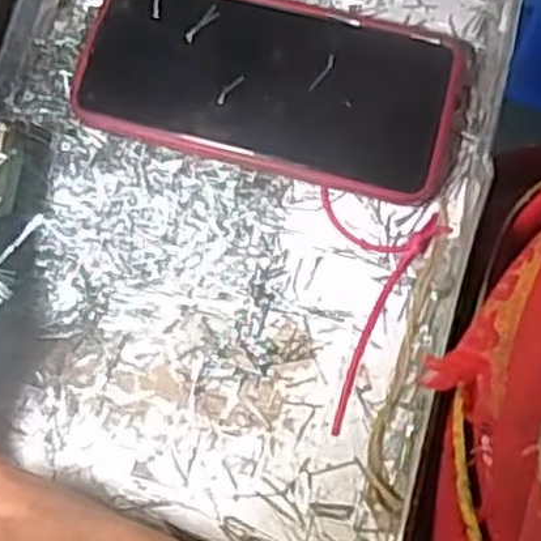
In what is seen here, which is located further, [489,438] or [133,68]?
[133,68]

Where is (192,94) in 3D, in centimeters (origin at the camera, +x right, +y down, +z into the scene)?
(-3.3, -7.6, 38.4)

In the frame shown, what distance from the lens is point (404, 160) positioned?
0.372 meters

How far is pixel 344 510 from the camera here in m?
0.360

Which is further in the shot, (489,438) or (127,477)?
(127,477)

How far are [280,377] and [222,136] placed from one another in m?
0.103

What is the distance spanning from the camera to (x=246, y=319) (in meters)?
0.377

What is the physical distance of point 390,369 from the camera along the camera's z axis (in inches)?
14.62

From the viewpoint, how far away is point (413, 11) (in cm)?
40.8

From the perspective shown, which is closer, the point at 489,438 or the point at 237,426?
the point at 489,438

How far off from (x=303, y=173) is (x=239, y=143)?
0.030m

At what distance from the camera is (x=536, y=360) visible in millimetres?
291

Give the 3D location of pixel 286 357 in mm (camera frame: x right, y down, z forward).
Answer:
(7, 35, 373)

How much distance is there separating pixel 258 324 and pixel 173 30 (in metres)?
0.133

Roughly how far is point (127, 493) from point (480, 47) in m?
0.244

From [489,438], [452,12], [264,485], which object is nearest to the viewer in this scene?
[489,438]

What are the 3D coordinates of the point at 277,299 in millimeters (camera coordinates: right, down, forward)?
(3, 12, 379)

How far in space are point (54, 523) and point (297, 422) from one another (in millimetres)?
127

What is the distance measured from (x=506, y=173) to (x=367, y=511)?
0.195 meters

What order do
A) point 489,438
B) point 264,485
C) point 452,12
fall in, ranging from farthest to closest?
point 452,12, point 264,485, point 489,438

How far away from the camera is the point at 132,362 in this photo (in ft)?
1.231

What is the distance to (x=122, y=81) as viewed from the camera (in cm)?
38.7

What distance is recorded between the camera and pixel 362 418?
36.7 cm
